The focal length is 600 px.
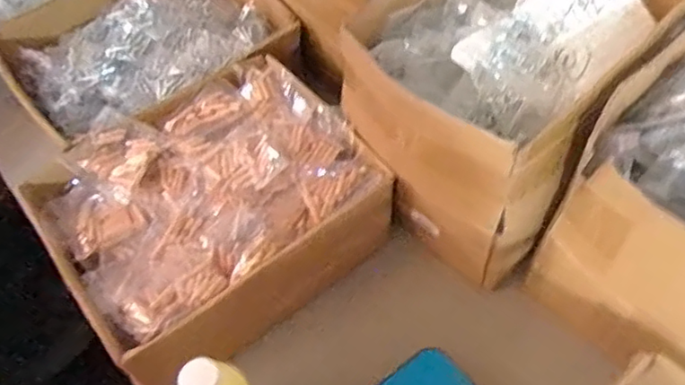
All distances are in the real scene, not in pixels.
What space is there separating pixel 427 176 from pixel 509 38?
161mm

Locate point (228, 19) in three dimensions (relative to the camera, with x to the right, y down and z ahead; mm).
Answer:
(-155, -237, 836)

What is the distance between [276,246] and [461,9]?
12.33 inches

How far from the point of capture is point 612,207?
1.593 feet

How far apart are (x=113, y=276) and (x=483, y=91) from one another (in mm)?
404

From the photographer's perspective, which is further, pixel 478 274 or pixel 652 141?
pixel 478 274

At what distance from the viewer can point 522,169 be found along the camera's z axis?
19.71 inches

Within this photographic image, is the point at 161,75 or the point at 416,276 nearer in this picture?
the point at 416,276

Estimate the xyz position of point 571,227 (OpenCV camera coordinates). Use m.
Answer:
(0.210, 0.032, 0.539)

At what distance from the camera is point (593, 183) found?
495mm

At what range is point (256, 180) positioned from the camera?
60.3cm

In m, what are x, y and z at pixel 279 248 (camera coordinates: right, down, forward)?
(-0.062, 0.055, 0.597)

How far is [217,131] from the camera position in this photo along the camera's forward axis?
0.649m

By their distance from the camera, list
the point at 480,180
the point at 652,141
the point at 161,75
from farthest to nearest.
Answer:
the point at 161,75 > the point at 480,180 > the point at 652,141

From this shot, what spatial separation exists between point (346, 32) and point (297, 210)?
0.188m

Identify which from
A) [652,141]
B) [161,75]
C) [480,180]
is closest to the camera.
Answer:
[652,141]

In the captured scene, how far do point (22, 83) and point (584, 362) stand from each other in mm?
761

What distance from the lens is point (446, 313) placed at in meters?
0.665

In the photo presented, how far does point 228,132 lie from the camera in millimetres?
643

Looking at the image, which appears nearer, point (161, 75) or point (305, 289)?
point (305, 289)

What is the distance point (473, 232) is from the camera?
0.638 metres

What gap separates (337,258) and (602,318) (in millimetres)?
272

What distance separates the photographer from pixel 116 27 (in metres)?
0.807
